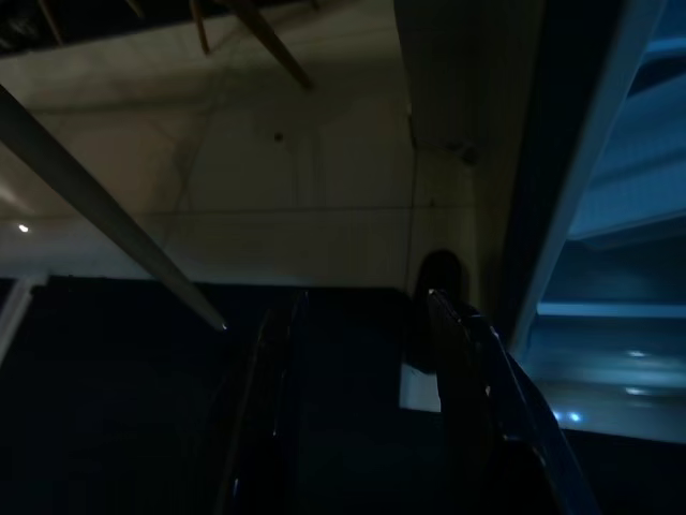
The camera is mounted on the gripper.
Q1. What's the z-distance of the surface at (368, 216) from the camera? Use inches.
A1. 37.6 in

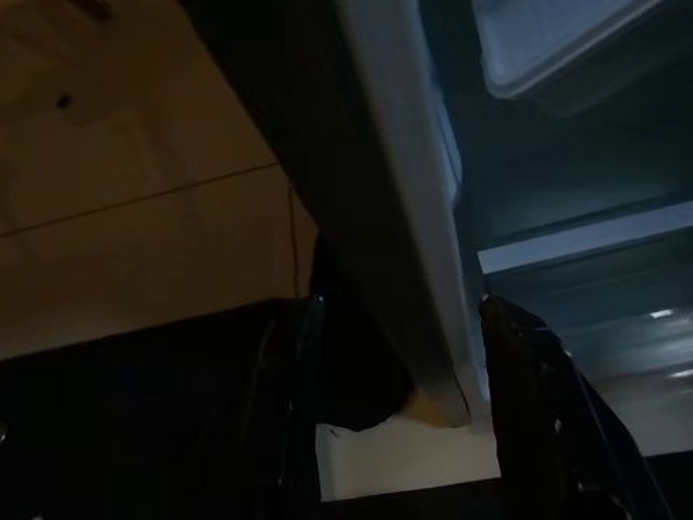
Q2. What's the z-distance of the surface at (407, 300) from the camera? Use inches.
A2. 8.0 in

